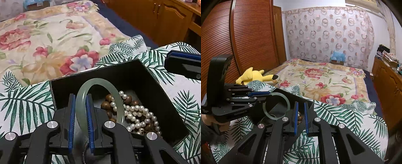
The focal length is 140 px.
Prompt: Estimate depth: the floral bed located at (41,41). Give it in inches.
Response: 29.6 inches

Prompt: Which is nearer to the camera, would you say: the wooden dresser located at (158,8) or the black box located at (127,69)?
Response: the black box

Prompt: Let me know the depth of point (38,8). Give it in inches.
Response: 52.4 inches

